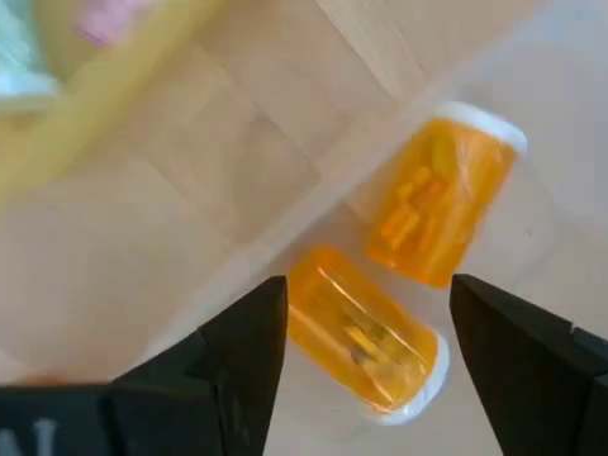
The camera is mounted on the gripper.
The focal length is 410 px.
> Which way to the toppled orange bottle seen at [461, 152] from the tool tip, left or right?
right
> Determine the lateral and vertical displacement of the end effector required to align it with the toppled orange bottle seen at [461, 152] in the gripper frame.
4.1 cm right / 2.6 cm up
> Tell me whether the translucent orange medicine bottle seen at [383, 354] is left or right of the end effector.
right
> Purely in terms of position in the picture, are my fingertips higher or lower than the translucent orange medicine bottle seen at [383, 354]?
higher
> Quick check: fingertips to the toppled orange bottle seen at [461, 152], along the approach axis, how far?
6.8 cm
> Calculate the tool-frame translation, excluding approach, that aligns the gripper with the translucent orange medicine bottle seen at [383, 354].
1.1 cm right / 5.3 cm down
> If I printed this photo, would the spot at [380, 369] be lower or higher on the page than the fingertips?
lower
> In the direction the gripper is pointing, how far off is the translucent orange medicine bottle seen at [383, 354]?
4.6 cm
